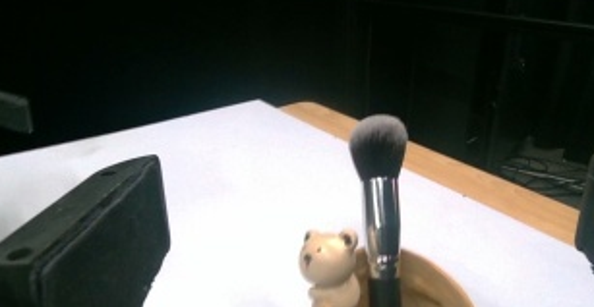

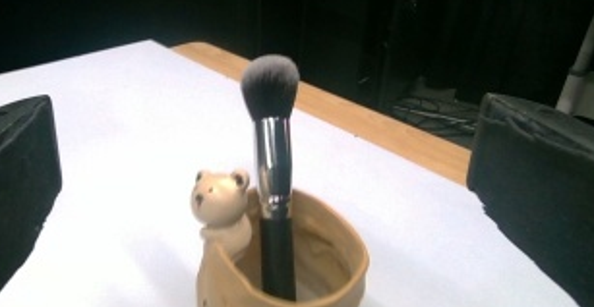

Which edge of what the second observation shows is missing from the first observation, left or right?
right
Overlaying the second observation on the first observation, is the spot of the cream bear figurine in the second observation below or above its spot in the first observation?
above
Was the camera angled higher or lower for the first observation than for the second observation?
higher
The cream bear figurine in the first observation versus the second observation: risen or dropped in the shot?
dropped
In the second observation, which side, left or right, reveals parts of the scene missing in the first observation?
right
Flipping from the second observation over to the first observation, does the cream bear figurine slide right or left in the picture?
right
